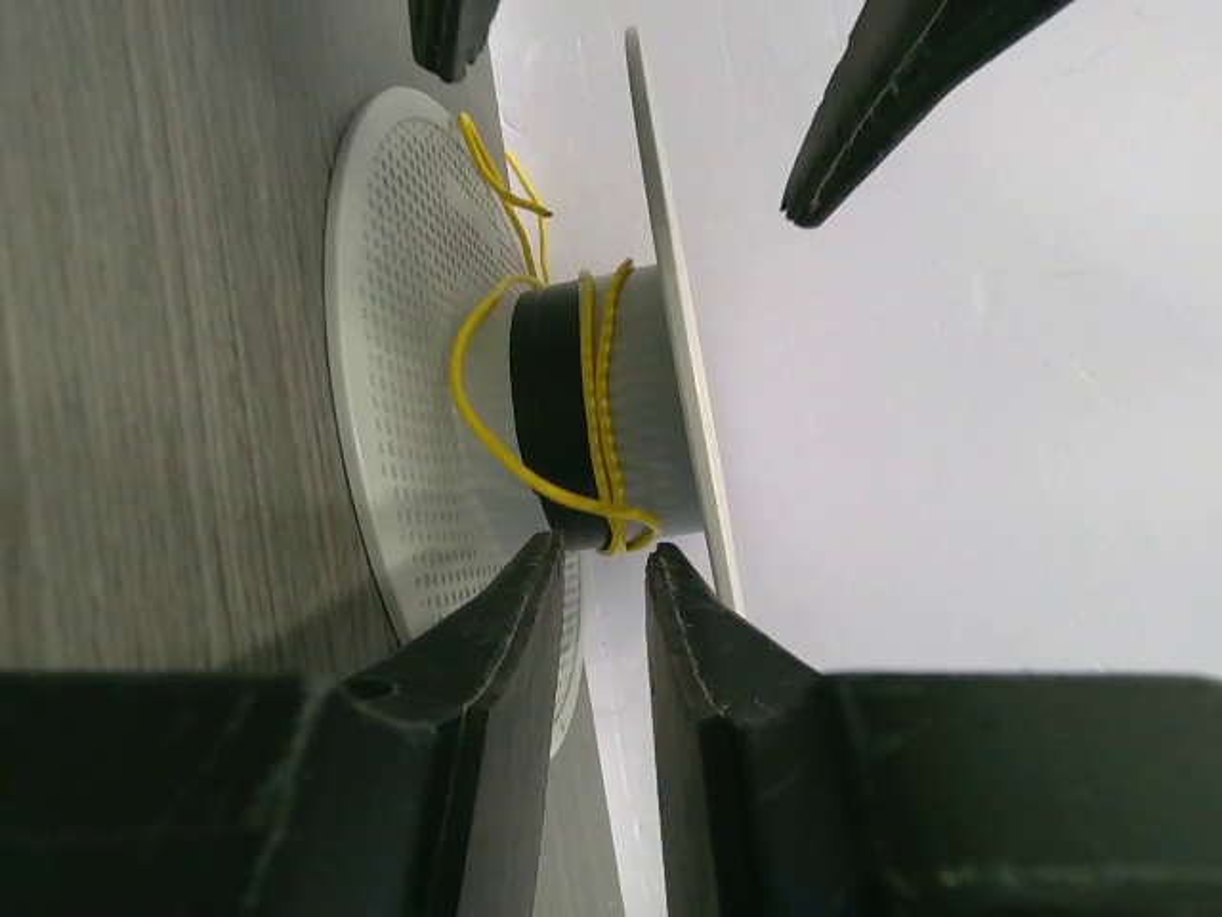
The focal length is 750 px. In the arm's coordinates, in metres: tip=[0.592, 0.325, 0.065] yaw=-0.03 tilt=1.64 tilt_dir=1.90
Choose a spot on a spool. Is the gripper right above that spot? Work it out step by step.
Spool: pixel (422, 239)
Where the gripper would land: (406, 579)
Error right in the image ≈ -0.050 m, ignoring height (the point only appears right of the landing spot because of the viewpoint)
Error up in the image ≈ 0.080 m
Image right, in the arm's axes = (cos(yaw), sin(yaw)) = (cos(-0.03), sin(-0.03)) = (1.000, -0.030)
Image up, in the arm's axes = (-sin(yaw), cos(yaw)) = (0.030, 1.000)
Move = error right × image right + error up × image up = -0.050 × (1.000, -0.030) + 0.080 × (0.030, 1.000) = (-0.048, 0.082) m
New position = tip + move = (0.592, 0.325) + (-0.048, 0.082) = (0.544, 0.407) m
Distance to move = √((-0.048)² + 0.082²) = 0.095 m
Lined up (within 0.02 m)? 0.095 ≥ 0.02, so no
